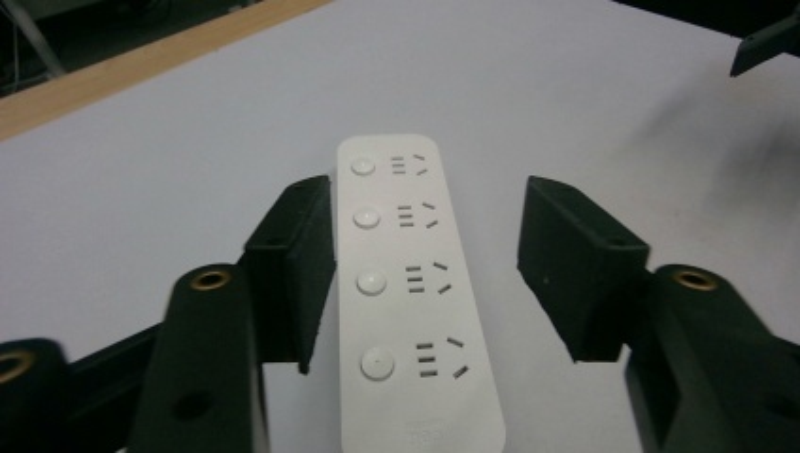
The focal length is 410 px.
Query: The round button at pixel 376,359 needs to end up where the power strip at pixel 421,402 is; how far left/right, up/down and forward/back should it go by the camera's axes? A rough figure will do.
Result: right 2 cm, then down 2 cm, then back 1 cm
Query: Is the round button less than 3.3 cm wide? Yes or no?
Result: yes
